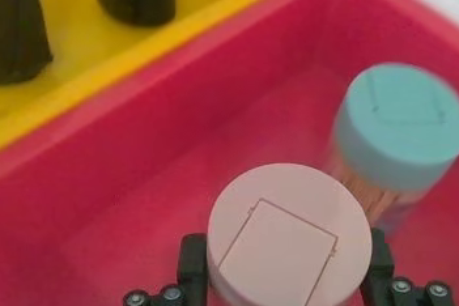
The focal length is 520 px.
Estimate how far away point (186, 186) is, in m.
0.25
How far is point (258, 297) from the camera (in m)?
0.13
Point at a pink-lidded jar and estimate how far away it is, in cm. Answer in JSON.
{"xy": [289, 239], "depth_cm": 13.8}
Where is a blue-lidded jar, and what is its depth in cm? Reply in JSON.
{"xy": [403, 124], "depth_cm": 19.0}
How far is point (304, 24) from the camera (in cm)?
26.9
